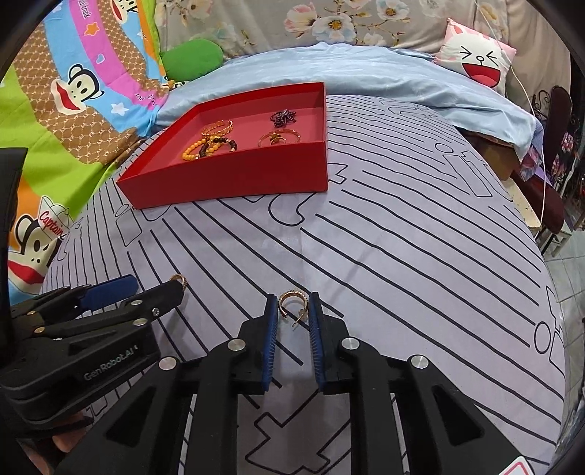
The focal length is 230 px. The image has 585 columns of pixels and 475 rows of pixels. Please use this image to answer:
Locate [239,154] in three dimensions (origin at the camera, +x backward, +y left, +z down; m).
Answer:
(-0.169, 0.044, -0.074)

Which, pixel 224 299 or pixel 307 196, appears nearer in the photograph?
pixel 224 299

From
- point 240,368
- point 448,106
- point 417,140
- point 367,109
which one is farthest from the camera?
point 448,106

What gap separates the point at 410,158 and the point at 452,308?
0.170 metres

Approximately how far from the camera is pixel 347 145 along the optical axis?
24.4cm

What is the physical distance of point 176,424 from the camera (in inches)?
1.78

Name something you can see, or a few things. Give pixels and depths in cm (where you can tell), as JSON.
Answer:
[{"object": "pink face pillow", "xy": [475, 62]}, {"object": "red tray", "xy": [234, 179], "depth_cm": 19.3}, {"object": "green cushion", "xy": [192, 59]}, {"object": "light blue blanket", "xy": [366, 73], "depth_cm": 41.1}]

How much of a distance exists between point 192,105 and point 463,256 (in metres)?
0.637

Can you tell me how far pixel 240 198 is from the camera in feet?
0.695

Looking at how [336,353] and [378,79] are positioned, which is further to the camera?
[378,79]

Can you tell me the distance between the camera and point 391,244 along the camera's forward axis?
0.507 ft

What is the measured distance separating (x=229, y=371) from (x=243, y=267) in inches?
4.20

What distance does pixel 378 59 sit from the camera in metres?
0.598

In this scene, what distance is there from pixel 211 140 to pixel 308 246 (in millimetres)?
263

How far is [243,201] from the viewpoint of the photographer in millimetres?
208

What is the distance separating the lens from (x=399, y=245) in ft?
0.501

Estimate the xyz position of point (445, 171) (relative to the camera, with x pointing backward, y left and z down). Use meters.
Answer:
(-0.195, -0.164, -0.080)

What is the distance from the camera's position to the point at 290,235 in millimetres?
175
